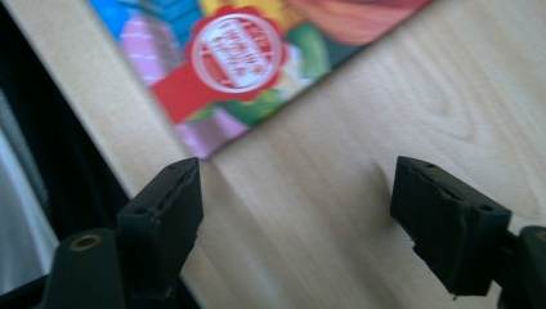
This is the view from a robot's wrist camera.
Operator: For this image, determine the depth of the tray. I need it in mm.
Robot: no tray in view
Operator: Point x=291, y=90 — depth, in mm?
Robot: about 110 mm
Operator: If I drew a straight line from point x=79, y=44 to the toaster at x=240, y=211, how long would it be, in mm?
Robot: toaster not found
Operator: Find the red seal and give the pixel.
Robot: x=235, y=54
